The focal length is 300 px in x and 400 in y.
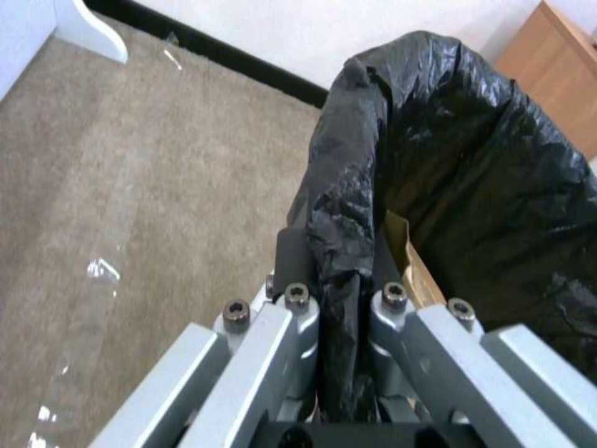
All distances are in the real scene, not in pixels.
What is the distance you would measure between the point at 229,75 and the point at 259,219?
345 millimetres

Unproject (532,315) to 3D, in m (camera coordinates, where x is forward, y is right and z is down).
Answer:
(0.197, 0.153, 0.044)

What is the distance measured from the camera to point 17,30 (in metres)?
0.520

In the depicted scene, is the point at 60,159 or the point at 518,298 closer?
the point at 518,298

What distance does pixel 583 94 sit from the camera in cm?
59.1

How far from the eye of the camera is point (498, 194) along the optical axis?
18.8 cm

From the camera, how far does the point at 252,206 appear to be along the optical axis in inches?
25.84

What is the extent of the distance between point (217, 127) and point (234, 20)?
0.213m

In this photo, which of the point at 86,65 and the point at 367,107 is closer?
the point at 367,107

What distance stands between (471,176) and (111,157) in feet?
1.989

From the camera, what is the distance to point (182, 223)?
575mm

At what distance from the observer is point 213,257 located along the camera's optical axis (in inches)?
22.45

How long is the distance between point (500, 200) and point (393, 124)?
0.312ft

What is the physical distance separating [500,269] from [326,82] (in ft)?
2.448

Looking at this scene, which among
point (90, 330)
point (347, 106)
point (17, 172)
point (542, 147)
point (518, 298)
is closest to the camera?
point (347, 106)

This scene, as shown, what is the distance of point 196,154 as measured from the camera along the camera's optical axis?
0.659 metres

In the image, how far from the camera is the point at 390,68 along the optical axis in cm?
13.9

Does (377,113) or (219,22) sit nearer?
(377,113)

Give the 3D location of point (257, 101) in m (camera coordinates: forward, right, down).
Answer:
(0.808, -0.106, -0.246)

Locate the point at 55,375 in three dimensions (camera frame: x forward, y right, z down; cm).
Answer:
(40.6, -32.4, 15.2)

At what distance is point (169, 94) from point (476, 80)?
0.687 m

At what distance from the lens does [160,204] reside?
57.4 cm

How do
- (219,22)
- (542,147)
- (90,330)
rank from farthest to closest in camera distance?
(219,22) > (90,330) > (542,147)
